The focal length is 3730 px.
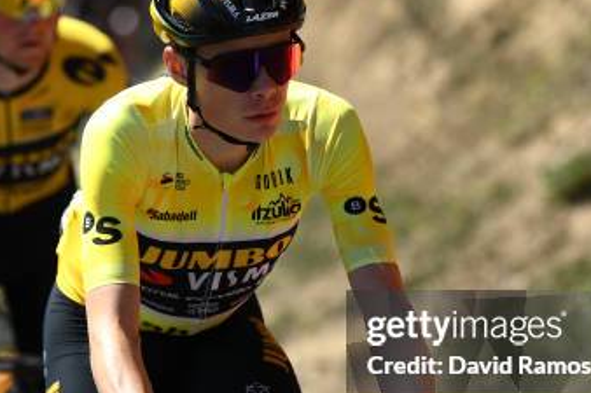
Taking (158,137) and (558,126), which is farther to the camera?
(558,126)

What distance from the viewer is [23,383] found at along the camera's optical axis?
1269 centimetres

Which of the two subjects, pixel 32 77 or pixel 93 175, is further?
pixel 32 77

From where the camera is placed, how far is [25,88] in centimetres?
1405

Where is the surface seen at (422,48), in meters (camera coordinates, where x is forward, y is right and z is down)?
(25.65, 0.87, -1.02)

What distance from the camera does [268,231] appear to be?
34.0ft

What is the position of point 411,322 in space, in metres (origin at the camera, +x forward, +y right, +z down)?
(9.89, 0.31, 0.33)

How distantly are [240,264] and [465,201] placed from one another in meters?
11.0

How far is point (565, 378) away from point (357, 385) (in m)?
1.75

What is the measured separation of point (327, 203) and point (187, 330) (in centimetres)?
70

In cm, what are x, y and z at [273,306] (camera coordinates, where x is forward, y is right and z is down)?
(2276, -13, 67)

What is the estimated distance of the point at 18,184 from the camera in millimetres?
14403

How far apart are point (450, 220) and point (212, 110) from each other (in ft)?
38.0

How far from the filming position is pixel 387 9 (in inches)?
1076

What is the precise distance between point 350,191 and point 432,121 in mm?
13971

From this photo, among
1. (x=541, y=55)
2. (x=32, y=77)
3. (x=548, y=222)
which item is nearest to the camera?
(x=32, y=77)

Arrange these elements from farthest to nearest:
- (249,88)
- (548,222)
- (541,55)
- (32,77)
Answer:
(541,55)
(548,222)
(32,77)
(249,88)

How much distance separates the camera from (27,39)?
537 inches

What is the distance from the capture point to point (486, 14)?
80.2 ft

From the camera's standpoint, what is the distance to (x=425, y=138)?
23.9 metres

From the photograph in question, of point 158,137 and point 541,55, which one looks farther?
point 541,55

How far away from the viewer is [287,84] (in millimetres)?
9683

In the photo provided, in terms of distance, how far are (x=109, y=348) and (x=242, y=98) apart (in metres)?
0.73
